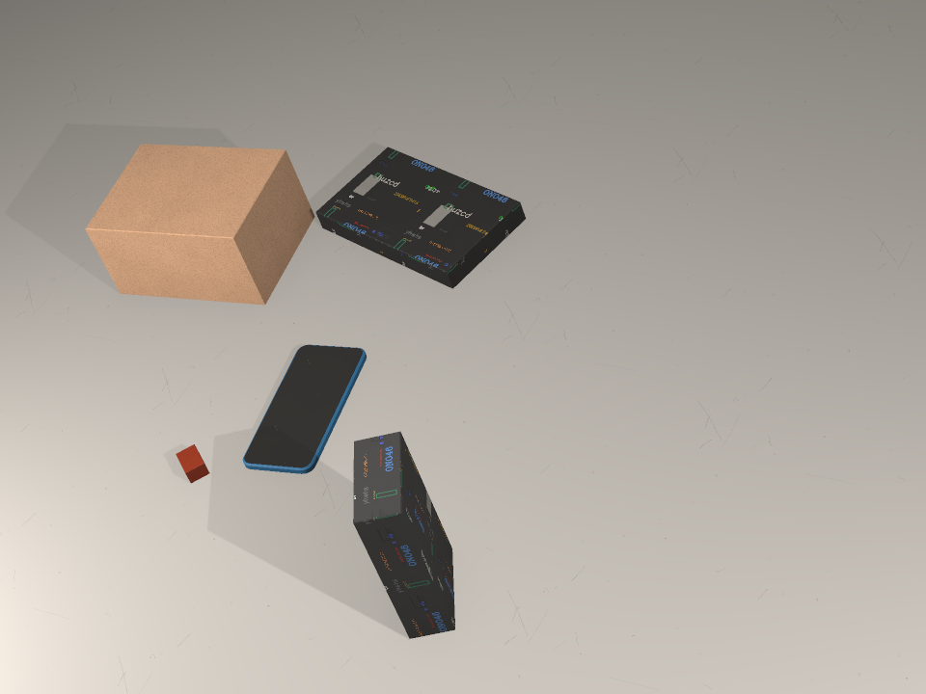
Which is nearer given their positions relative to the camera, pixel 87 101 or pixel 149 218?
pixel 149 218

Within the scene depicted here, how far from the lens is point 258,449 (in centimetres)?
194.3

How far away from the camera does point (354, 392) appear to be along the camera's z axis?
1973 mm

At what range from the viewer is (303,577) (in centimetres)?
182.8

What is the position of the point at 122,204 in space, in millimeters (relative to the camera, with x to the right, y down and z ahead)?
(-347, -145, 2118)

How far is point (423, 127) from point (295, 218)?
0.19m

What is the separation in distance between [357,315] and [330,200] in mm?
158

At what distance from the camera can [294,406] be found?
197.1 centimetres

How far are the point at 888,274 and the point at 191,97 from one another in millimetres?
885

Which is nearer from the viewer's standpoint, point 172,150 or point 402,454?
point 402,454

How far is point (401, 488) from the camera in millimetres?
1654

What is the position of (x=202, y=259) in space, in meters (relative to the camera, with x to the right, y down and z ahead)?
(-0.261, -0.087, 2.077)

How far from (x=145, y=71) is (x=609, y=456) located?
2.963 ft

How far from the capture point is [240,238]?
2.04 metres

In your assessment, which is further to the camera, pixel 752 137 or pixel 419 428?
pixel 752 137

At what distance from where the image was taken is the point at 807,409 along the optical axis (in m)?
1.80

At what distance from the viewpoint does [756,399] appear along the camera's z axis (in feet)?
6.00

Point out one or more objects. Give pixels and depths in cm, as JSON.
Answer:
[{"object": "block", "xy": [192, 464], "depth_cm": 194.3}]
